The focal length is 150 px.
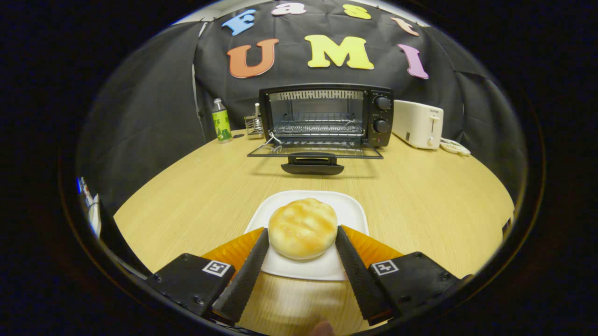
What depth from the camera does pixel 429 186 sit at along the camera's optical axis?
22.0 cm

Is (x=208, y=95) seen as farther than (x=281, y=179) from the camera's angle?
Yes

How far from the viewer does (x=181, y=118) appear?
59.1 centimetres

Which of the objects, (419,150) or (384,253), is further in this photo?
(419,150)

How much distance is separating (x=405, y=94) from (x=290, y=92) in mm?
681

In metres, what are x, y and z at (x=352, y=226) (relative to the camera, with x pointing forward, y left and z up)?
(0.170, -0.060, -0.072)

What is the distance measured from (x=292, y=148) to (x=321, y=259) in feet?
1.10

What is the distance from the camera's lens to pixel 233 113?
705mm

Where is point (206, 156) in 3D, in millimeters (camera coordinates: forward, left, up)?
(426, 315, 65)

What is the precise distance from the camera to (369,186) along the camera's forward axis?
242 millimetres

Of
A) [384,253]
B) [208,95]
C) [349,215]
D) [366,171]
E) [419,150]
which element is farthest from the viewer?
[208,95]

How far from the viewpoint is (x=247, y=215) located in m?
0.20

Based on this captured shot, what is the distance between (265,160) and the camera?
1.191ft

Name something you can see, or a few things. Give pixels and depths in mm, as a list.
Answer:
- plate (348, 205): 201 mm

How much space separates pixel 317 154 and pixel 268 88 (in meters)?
0.23

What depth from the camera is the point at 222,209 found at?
0.698 ft

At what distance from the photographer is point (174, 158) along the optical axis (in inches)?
23.87

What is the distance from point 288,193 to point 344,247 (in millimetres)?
133
